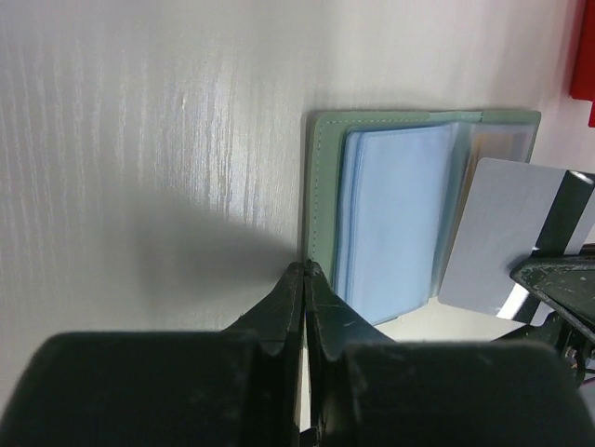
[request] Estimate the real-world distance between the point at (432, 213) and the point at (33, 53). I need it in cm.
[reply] 16.1 cm
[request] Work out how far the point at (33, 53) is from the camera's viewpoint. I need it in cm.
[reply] 8.3 cm
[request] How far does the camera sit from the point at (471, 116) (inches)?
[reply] 7.0 in
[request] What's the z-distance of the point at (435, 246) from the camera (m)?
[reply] 0.189 m
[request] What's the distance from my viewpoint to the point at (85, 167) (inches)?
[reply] 3.8 in
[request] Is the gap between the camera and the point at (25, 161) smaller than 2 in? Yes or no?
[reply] No
